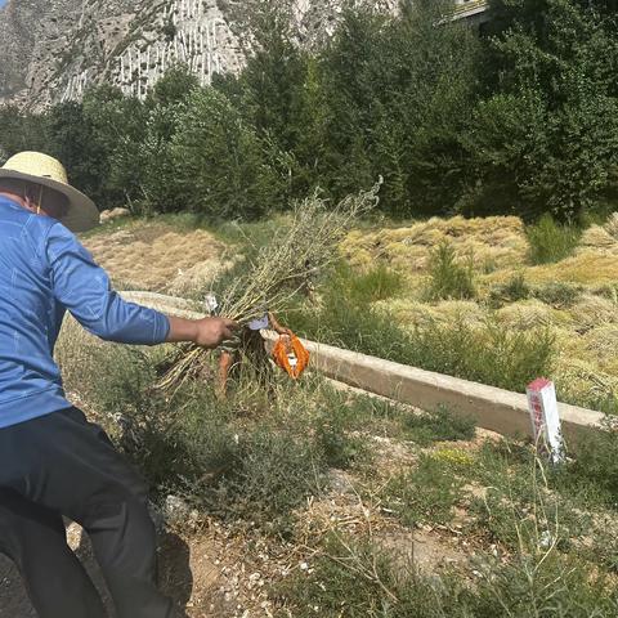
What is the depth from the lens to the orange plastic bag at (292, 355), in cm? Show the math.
Edge pixels: (276, 340), (306, 368)
Actual span parallel to the image plane ≈ 27.6 cm
Span in the image = sqrt((306 - 276)^2 + (368 - 340)^2) = 41 px
Focal length ≈ 650 px
Distance = focal length * actual span / span in the image = 650 * 27.6 / 41 = 437.6 cm
